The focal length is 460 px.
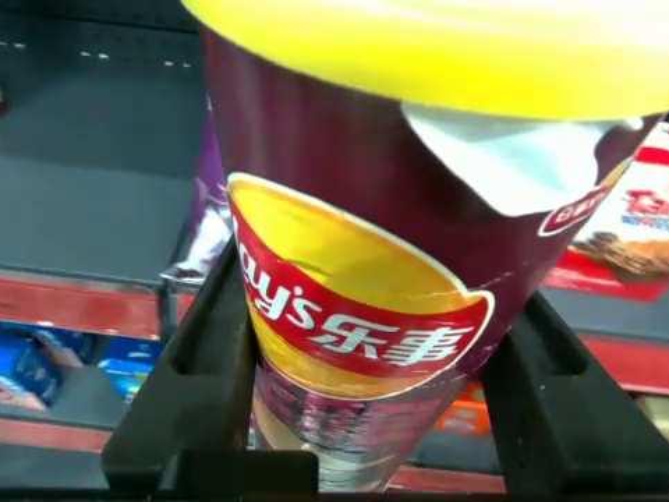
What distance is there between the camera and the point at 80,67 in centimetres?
53.0

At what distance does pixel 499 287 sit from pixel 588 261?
34.8 cm

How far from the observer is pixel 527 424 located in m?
0.080

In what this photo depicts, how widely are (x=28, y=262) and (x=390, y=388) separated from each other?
0.384 metres

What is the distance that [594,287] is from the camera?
38.9 cm

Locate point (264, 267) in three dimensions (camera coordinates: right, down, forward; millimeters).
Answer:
(-11, 2, 71)

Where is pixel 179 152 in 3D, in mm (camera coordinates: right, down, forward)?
(-158, -100, 459)

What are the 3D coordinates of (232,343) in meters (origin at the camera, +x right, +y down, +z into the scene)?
(-0.020, 0.018, 0.088)

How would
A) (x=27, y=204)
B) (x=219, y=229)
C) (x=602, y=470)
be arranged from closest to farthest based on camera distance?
(x=602, y=470)
(x=219, y=229)
(x=27, y=204)

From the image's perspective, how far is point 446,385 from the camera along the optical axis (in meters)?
0.088

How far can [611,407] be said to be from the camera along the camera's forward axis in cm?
7.5

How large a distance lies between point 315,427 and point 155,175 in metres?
0.393

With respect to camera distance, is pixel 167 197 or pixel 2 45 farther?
pixel 2 45

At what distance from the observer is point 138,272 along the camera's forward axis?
1.213 feet

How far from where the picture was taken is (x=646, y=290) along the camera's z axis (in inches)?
15.07

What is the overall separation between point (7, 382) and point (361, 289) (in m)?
0.715

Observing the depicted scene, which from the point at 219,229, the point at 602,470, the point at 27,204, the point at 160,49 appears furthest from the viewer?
the point at 160,49

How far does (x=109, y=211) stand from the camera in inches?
16.01

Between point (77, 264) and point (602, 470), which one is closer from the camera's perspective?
point (602, 470)

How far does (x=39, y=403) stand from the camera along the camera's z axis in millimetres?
648

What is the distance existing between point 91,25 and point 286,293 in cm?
56.9

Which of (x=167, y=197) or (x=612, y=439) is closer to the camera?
(x=612, y=439)
